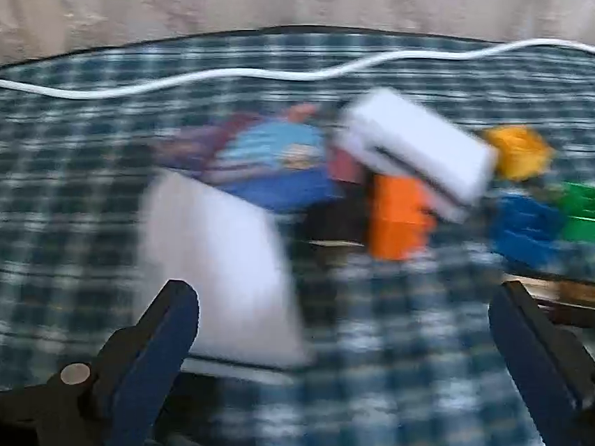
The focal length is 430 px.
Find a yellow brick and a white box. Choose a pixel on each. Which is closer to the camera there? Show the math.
Yellow brick: pixel (520, 150), depth ≈ 26.4 cm
White box: pixel (418, 146), depth ≈ 23.3 cm
Compare the depths: 23.3 < 26.4
Answer: white box
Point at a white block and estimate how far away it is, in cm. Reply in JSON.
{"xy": [215, 274], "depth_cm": 15.2}
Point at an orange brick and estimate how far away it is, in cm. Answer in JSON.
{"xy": [400, 217], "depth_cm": 20.3}
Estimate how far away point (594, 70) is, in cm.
42.2
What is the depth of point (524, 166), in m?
0.264
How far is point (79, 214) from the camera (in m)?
0.223
